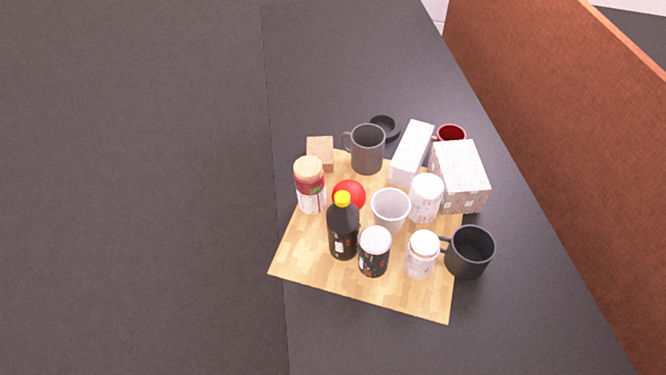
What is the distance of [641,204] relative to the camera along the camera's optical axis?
861 millimetres

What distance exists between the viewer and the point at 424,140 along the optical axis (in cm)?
99.3

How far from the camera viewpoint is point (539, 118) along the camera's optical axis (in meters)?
1.183

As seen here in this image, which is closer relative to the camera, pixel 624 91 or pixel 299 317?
pixel 299 317

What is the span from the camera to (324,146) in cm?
103.6

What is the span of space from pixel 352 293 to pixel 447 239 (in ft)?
0.761

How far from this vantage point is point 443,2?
2.141 metres

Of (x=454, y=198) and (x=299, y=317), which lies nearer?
(x=299, y=317)

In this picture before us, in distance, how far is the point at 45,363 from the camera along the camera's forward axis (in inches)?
57.40

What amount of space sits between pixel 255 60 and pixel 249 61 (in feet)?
0.129

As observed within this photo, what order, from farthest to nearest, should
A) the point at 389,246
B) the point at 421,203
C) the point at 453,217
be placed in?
the point at 453,217, the point at 421,203, the point at 389,246

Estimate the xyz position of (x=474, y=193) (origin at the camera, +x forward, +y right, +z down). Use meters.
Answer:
(0.873, 0.320, 0.013)

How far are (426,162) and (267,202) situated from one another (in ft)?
3.311

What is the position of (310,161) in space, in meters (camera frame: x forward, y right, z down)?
(0.862, -0.051, -0.059)

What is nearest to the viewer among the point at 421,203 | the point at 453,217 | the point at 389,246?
the point at 389,246

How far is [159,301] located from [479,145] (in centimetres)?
136.6

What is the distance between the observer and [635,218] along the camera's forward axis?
884 mm

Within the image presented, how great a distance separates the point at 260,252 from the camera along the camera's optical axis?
170.5 cm

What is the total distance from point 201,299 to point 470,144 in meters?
1.224

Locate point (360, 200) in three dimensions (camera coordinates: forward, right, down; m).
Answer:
(0.905, 0.064, 0.031)

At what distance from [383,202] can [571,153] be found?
0.573m

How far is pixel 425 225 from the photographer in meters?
0.924
